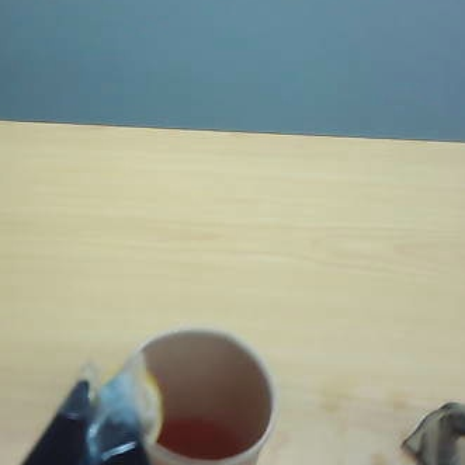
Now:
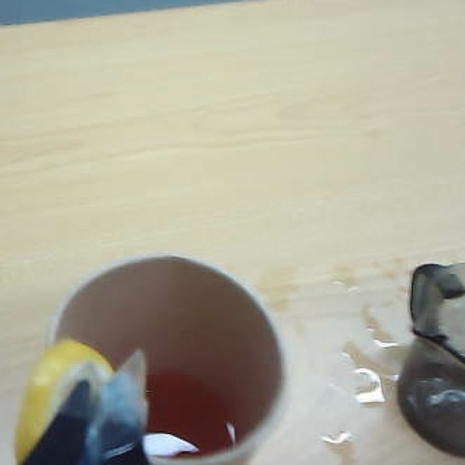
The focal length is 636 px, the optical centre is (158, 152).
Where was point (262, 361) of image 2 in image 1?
[261, 424]
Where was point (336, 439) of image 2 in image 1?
out of view
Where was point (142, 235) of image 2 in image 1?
[240, 321]
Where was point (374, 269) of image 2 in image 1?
[428, 402]
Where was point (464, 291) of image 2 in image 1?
out of view
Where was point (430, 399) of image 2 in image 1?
out of view
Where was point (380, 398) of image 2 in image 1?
out of view
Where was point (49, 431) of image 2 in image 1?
on the gripper
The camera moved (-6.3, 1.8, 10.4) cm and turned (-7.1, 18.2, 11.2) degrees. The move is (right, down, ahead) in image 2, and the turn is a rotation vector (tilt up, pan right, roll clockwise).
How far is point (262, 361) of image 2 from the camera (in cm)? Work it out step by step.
Same point in image 1: (261, 424)
Lens distortion: small
Corrected for the turn = (261, 424) rotated by (7.1, -18.2, -11.2) degrees = (99, 328)
Disparity in x = 99 - 262 = -163 px
Pixels from centre = 99 - 158 = -59 px
Depth = (focal length * move right - pixels from centre * move ahead) / disparity = (636 * (-6.3) - (-59) * 10.4) / (-163) = (-4006.8 - (-613.6)) / (-163) = -3393.2 / (-163) = 20.8 cm
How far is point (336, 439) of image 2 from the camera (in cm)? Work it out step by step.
Same point in image 1: out of view, so can't triangulate
Depth ≈ 27.1 cm
